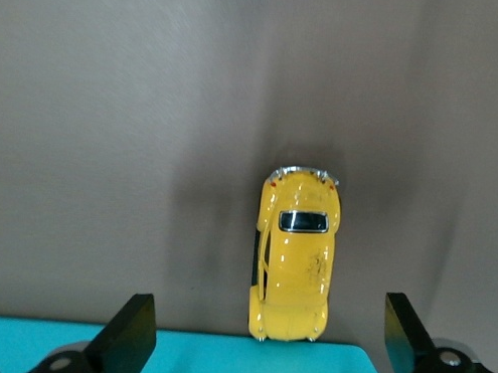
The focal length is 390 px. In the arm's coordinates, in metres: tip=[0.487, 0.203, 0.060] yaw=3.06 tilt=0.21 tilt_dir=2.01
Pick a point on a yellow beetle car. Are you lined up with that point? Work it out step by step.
Yellow beetle car: pixel (298, 220)
Where the gripper would land: (267, 254)
Gap right in the image ≈ 0.016 m
Gap up in the image ≈ 0.018 m
Image right, in the arm's axes = (cos(yaw), sin(yaw)) = (cos(3.06), sin(3.06)) = (-0.997, 0.082)
Image up, in the arm's axes = (-sin(yaw), cos(yaw)) = (-0.082, -0.997)
Move = gap right * image right + gap up * image up = 0.016 * (-0.997, 0.082) + 0.018 * (-0.082, -0.997) = (-0.017, -0.017) m
Goal = tip + move = (0.487, 0.203) + (-0.017, -0.017) = (0.470, 0.186) m
Length of the move = sqrt((-0.017)^2 + (-0.017)^2) = 0.024 m
Lined up (within 0.02 m)? 0.024 >= 0.02, so no
